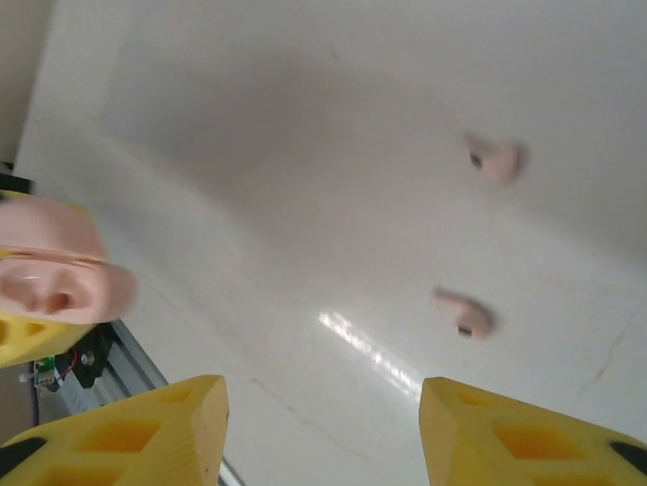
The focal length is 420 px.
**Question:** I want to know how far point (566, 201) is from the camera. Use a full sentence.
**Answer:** Point (566, 201) lies at roughly 17.9 cm from the camera.

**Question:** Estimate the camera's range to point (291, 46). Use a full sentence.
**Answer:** The z-distance from the camera to point (291, 46) is 27.4 cm.

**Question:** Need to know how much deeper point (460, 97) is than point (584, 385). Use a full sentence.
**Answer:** With point (584, 385) set to zero depth, point (460, 97) sits at 3.6 cm.

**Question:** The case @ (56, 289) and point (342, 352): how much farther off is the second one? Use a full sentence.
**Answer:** Compared with the case @ (56, 289), point (342, 352) is farther from the lens by 10.4 cm.

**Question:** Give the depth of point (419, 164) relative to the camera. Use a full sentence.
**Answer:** The estimated depth of point (419, 164) from the camera is 21.8 cm.

